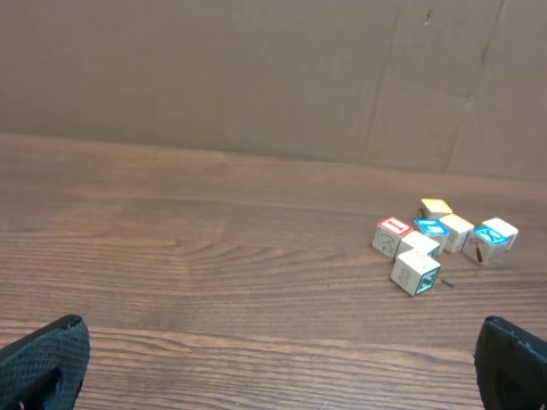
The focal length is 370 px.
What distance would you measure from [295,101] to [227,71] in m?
0.116

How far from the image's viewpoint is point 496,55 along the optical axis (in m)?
0.543

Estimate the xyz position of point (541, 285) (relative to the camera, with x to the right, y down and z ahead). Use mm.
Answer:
(287, 86, 389)

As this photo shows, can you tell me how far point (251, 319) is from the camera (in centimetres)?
31.5

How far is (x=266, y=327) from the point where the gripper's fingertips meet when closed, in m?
0.225

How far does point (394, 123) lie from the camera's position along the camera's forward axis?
59.7 centimetres

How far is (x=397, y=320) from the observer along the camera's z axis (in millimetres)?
328

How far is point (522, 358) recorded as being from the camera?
0.072 m

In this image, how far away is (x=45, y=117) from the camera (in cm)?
62.1

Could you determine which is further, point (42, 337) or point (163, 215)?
point (163, 215)

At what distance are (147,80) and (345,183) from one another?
0.349 metres

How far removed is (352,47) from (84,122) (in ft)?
1.477

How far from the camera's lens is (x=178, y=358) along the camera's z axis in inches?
10.86

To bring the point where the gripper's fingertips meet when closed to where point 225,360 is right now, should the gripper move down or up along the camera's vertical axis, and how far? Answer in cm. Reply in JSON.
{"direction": "down", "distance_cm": 8.3}

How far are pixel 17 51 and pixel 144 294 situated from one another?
0.487 metres

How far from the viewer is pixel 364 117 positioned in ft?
1.951

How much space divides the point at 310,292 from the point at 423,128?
0.387 metres

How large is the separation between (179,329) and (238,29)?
43.1cm

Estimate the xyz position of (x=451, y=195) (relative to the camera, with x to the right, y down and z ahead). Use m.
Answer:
(0.271, -0.015, 0.558)

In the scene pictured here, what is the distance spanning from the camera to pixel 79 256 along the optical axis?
1.192 feet

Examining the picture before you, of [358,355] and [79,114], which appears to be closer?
[358,355]

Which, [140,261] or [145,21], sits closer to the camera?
[140,261]

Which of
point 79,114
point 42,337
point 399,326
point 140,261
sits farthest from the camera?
point 79,114

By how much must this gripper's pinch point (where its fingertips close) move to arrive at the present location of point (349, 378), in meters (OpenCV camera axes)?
(0.056, 0.095, 0.178)

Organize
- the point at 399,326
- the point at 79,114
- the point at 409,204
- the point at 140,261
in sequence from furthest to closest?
the point at 79,114 → the point at 409,204 → the point at 140,261 → the point at 399,326

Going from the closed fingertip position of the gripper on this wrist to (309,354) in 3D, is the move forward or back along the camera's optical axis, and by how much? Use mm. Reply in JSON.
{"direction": "forward", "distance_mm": 194}

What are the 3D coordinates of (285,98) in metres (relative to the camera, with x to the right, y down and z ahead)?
(0.019, -0.168, 0.585)
